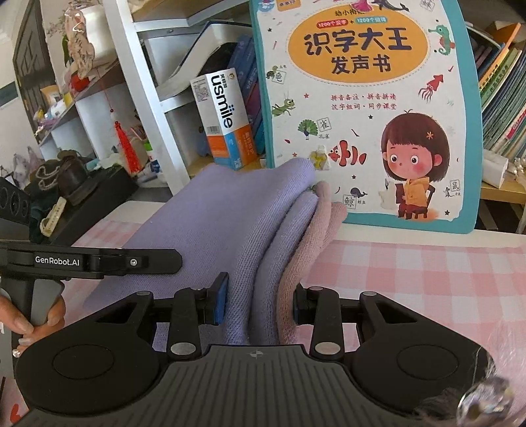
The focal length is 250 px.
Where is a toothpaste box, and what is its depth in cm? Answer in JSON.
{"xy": [226, 117], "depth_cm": 30.8}
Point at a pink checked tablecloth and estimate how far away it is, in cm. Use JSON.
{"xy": [428, 280], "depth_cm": 16.3}
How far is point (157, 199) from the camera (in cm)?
47.7
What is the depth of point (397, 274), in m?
0.181
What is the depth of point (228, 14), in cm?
32.1
